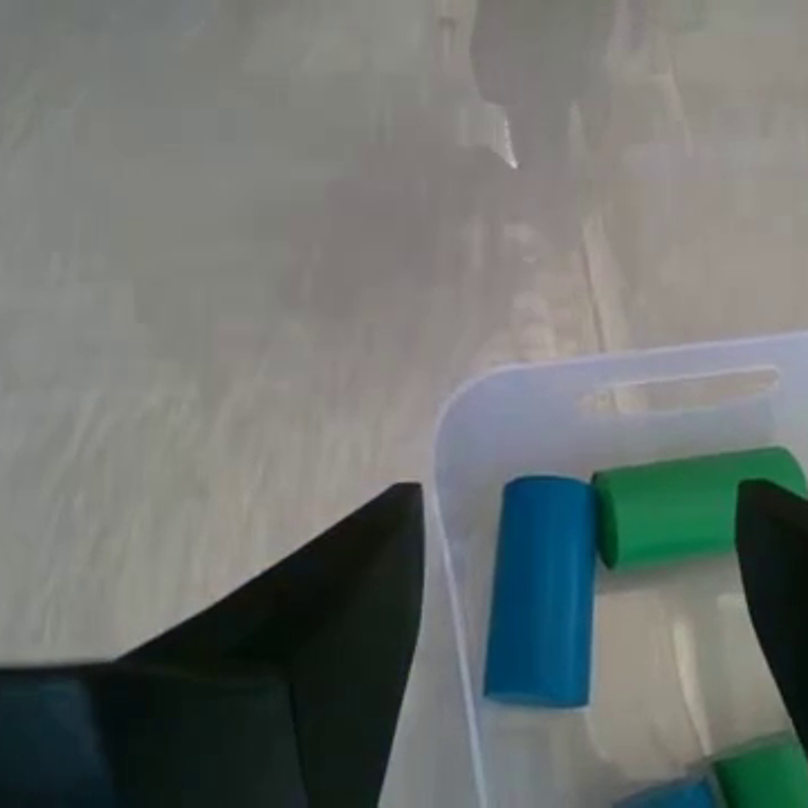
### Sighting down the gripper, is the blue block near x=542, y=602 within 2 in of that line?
No.

